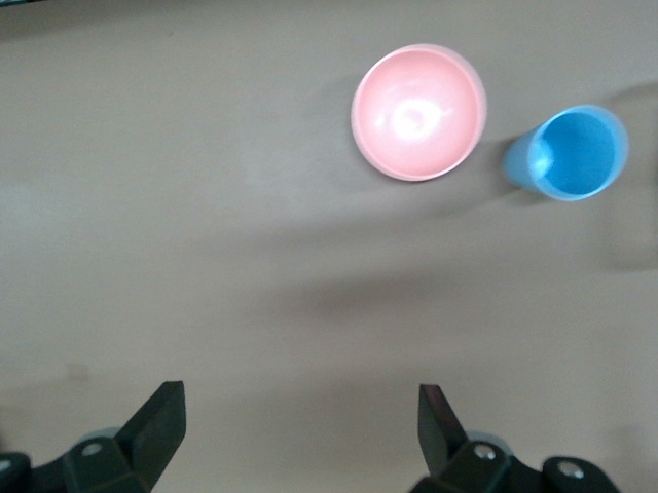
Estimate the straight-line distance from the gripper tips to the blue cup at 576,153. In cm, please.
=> Approximately 39.7 centimetres
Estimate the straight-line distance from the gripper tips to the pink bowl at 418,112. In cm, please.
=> Approximately 37.5 centimetres
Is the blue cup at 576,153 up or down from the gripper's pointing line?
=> Up
